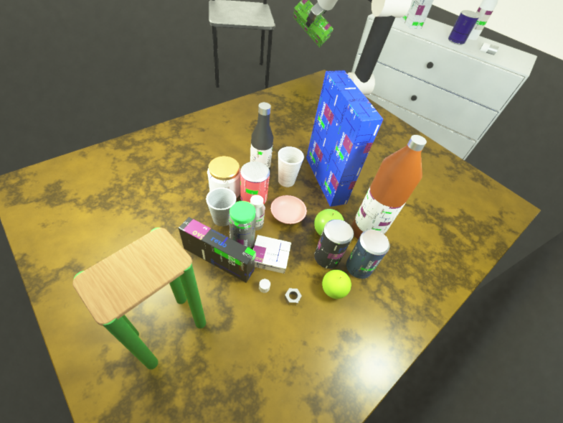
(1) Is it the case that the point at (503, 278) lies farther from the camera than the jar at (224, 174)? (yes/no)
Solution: Yes.
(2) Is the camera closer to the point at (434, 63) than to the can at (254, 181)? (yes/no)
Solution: No.
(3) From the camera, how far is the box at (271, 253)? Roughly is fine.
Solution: About 728 millimetres.
